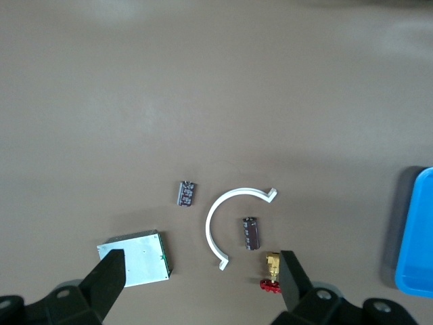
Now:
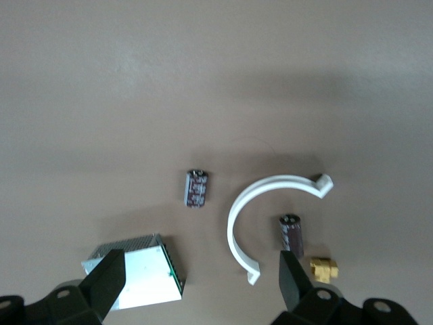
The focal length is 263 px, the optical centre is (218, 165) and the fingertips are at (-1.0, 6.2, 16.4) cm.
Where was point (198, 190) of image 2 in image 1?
[188, 193]
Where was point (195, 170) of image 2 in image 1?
[186, 181]
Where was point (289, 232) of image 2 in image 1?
[248, 227]
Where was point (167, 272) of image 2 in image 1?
[160, 256]
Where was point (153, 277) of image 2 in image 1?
[149, 260]
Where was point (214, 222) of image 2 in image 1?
[197, 221]
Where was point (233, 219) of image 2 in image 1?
[210, 216]
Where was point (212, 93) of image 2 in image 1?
[200, 132]
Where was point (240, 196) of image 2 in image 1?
[216, 201]
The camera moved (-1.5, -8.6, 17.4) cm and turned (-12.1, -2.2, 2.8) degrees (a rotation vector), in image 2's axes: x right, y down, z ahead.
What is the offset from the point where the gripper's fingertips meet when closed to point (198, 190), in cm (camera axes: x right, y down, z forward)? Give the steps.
In image 1: (188, 193)
Lens distortion: small
Without the rotation = (188, 193) rotated by (12.1, 2.2, -2.8) degrees = (198, 138)
Disparity in y = 138 - 190 = -52 px
Pixels from centre = 138 - 165 = -27 px
Depth = (focal length × move down - pixels from centre × move ahead) / disparity = (263 × (-8.6) - (-27) × 17.4) / (-52) = (-2261.8 - (-469.8)) / (-52) = -1792 / (-52) = 34.5 cm
Right of the camera = (x - centre x) × depth / focal length = (198 - 218) × 34.5 / 263 = -2.6 cm
Down from the camera = (y - centre y) × depth / focal length = (190 - 165) × 34.5 / 263 = 3.3 cm
From the fingertips = (right, down, depth) - fingertips = (-2.6, 3.3, 34.5) - (-1.0, 6.2, 16.4) = (-1.6, -2.9, 18.1) cm
Is that point where the fingertips would close? no
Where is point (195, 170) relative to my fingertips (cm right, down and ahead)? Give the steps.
In image 1: (186, 181)
Lens distortion: small
Without the rotation = (186, 181) rotated by (12.1, 2.2, -2.8) degrees = (195, 127)
Disparity in y = 127 - 170 = -43 px
Pixels from centre = 127 - 165 = -38 px
Depth = (focal length × move down - pixels from centre × move ahead) / disparity = (263 × (-8.6) - (-38) × 17.4) / (-43) = (-2261.8 - (-661.2)) / (-43) = -1600.6 / (-43) = 37.2 cm
Right of the camera = (x - centre x) × depth / focal length = (195 - 218) × 37.2 / 263 = -3.3 cm
Down from the camera = (y - centre y) × depth / focal length = (170 - 165) × 37.2 / 263 = 0.7 cm
From the fingertips = (right, down, depth) - fingertips = (-3.3, 0.7, 37.2) - (-1.0, 6.2, 16.4) = (-2.3, -5.5, 20.8) cm
Is that point where the fingertips would close? no
